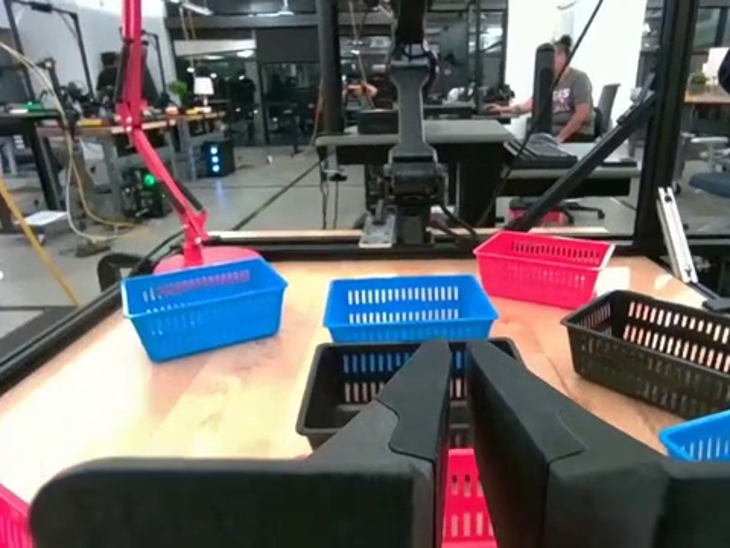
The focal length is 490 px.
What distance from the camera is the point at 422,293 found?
52.4 cm

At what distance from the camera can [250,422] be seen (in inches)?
15.54

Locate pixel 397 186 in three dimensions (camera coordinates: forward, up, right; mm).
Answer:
(726, 129, 50)

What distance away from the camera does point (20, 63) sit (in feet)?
12.60

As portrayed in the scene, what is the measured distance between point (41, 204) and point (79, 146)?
59.5 centimetres

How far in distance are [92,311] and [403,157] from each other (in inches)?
17.83

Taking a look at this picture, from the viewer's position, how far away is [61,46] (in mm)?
4091

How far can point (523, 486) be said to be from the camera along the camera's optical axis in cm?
6.4

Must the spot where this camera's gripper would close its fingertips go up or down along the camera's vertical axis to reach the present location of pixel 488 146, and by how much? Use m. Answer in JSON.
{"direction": "up", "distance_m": 0.303}

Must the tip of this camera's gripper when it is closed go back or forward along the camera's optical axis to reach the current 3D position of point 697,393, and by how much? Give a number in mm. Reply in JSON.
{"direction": "forward", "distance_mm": 233}

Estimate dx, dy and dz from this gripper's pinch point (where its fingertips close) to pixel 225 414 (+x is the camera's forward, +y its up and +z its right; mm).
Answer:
(298, -93, -131)

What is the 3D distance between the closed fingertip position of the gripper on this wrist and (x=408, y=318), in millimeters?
421

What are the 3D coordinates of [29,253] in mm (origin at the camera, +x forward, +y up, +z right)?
(3768, 149, -2423)

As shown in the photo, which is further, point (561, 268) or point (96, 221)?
point (96, 221)

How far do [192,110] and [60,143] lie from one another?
1.08 meters

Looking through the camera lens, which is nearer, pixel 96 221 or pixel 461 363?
pixel 461 363

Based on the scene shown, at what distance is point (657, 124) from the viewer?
66.0 cm

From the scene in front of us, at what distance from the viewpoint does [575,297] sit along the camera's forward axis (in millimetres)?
548

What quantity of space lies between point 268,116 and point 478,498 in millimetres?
4795

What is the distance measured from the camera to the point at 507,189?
1.11 m

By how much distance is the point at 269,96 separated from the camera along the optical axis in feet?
15.22

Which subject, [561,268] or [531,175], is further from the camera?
[531,175]

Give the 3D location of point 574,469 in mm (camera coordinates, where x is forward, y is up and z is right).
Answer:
(53, -22, 23)

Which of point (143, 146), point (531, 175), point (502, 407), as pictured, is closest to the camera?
point (502, 407)

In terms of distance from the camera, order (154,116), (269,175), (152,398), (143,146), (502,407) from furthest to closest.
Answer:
(269,175) > (154,116) > (143,146) > (152,398) > (502,407)

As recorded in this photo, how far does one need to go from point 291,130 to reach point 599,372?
15.281 feet

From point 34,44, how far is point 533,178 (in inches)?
170.29
